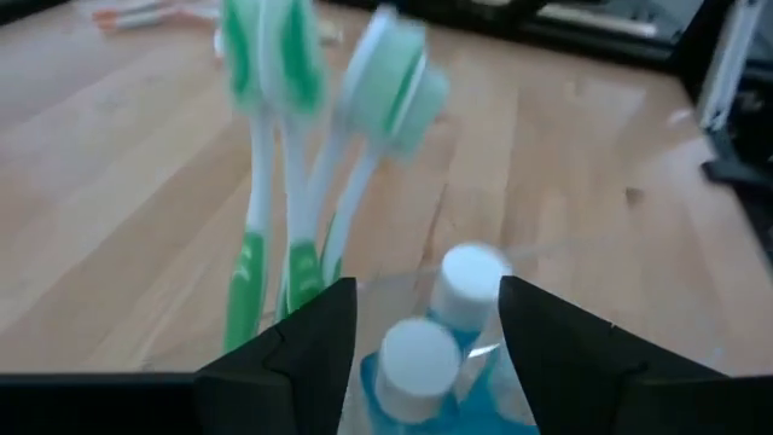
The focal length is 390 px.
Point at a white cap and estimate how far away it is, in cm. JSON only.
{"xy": [419, 358], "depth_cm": 11.2}
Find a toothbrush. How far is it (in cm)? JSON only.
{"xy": [234, 36], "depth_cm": 9.6}
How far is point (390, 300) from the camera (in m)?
0.230
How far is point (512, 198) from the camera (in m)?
0.303
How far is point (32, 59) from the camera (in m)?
0.371
